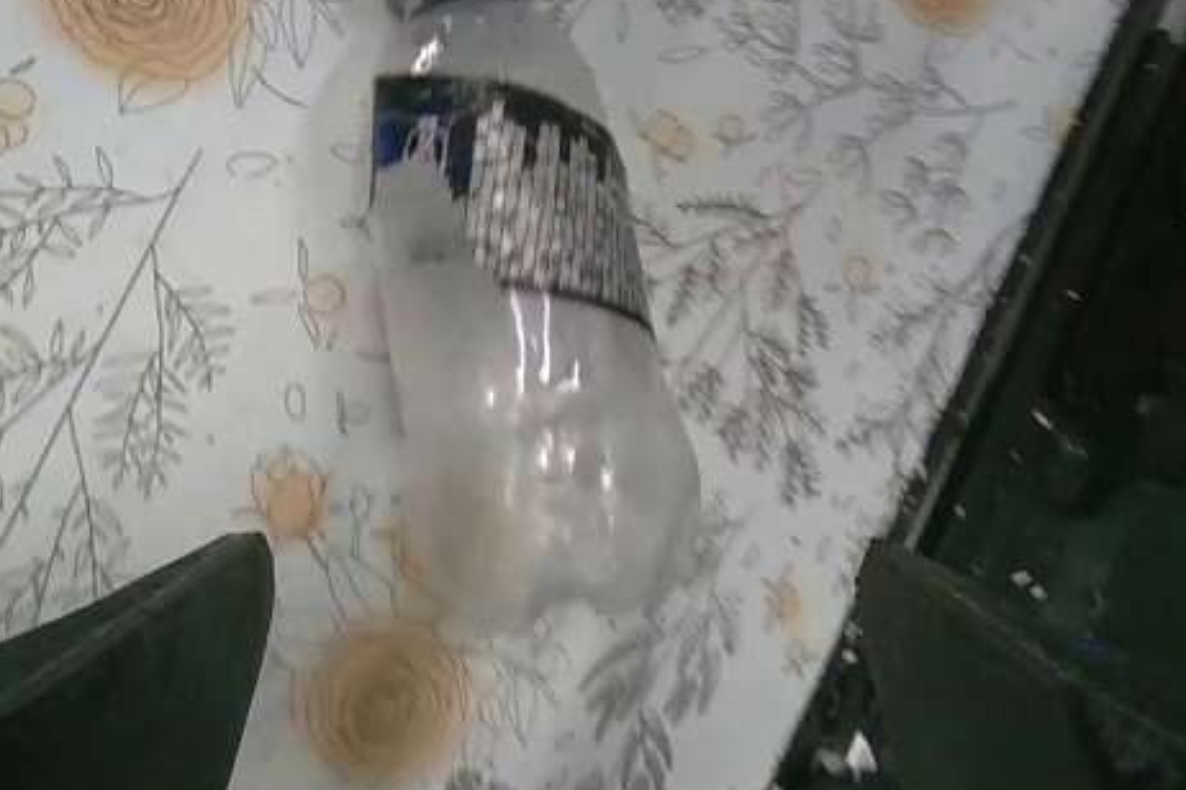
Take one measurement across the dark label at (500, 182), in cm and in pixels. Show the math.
Actual size ≈ 5.3 cm
Edge pixels: (373, 146), (630, 220)
Size in pixels = √((630 − 373)² + (220 − 146)²) = 267 px
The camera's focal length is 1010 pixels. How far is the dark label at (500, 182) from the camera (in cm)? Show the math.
Distance from the camera = focal length × actual size ÷ size in pixels = 1010 × 5.3 ÷ 267 = 20.0 cm
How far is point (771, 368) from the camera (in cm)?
27.7
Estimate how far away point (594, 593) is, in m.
0.21
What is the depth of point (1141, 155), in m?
0.32
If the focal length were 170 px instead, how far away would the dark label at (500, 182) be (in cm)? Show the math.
Distance from the camera = focal length × actual size ÷ size in pixels = 170 × 5.3 ÷ 267 = 3.4 cm
